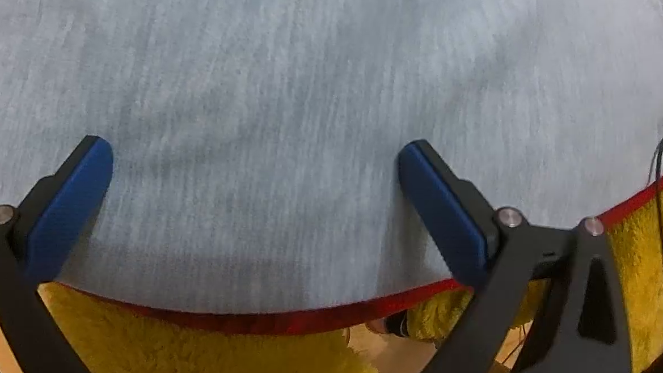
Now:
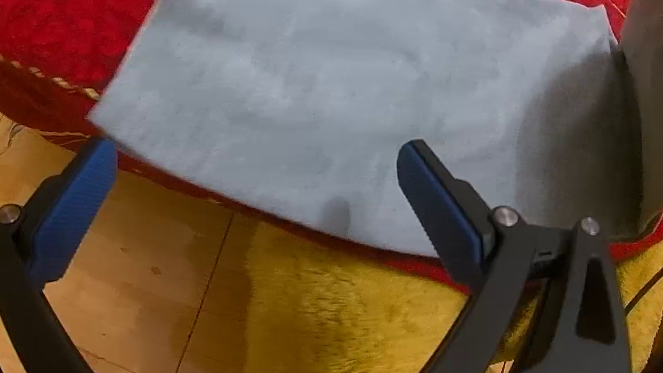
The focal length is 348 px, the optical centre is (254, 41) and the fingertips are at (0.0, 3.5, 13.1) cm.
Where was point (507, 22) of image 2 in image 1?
out of view
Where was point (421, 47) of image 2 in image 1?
out of view
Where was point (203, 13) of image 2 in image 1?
out of view
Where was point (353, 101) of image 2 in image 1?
[7, 91]
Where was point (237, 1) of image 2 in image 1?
out of view
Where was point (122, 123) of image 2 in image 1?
out of view
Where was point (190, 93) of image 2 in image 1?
out of view
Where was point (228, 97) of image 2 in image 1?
out of view
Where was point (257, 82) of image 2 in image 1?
out of view
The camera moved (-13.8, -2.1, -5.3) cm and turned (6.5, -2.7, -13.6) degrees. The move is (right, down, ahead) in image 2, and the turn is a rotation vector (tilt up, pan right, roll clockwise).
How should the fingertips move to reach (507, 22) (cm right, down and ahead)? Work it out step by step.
In image 1: out of view, so can't triangulate
Depth by eye ≈ 18.9 cm
Right of the camera ≈ 17.2 cm
Down from the camera ≈ -1.3 cm
Offset = (right, down, depth) - fingertips = (17.2, -1.3, 18.9) - (0.0, 3.5, 13.1) = (17.2, -4.8, 5.8) cm
Would closing now pinch that exact spot? no
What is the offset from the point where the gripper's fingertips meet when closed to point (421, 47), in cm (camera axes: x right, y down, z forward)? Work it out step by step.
In image 1: out of view, so can't triangulate
Depth by eye ≈ 17.6 cm
Right of the camera ≈ 9.2 cm
Down from the camera ≈ 0.3 cm
Offset = (right, down, depth) - fingertips = (9.2, 0.3, 17.6) - (0.0, 3.5, 13.1) = (9.2, -3.2, 4.5) cm
Would closing now pinch that exact spot? no
